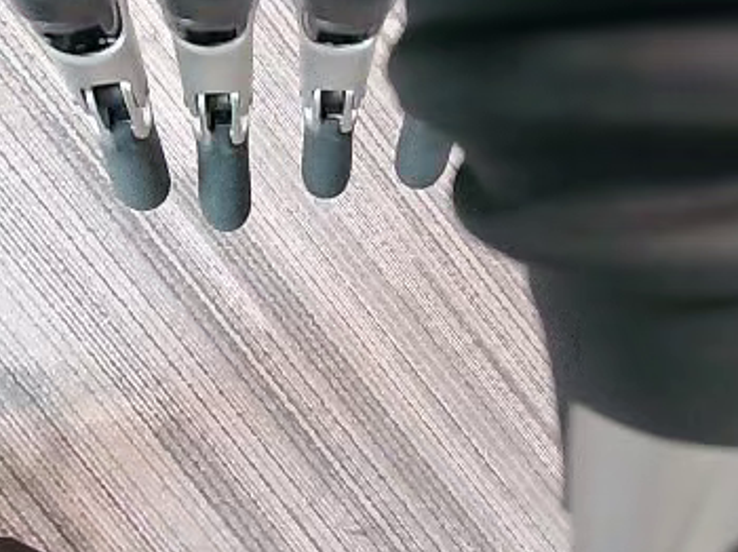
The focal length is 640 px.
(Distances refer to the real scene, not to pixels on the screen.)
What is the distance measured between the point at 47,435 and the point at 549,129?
405 millimetres

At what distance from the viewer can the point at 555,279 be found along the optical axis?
66 millimetres

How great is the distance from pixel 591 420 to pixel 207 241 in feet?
1.357

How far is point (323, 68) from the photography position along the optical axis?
0.138 m

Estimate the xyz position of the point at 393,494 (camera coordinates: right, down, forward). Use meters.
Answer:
(0.017, 0.163, 0.478)

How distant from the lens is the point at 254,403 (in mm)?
444

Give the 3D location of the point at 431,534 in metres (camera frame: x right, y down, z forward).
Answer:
(0.045, 0.194, 0.485)

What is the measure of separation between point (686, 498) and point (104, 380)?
1.295ft

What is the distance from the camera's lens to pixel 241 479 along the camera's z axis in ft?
1.403

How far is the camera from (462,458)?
513 mm

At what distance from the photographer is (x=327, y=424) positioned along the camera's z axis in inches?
18.35

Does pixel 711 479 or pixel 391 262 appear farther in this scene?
pixel 391 262

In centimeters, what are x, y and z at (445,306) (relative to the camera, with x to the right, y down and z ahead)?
(6.2, 2.5, 54.3)

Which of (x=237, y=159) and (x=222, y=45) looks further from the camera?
(x=237, y=159)

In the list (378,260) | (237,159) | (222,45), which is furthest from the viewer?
(378,260)

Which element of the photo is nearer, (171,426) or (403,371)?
(171,426)

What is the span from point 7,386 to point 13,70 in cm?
22.1

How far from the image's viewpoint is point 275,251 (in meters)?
0.481

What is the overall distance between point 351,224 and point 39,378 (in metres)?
0.263

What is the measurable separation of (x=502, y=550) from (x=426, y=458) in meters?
0.095

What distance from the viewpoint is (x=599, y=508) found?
7.3 centimetres

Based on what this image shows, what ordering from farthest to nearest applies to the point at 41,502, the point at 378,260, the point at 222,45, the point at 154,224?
the point at 378,260, the point at 154,224, the point at 41,502, the point at 222,45

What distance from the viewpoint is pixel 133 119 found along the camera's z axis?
141 millimetres
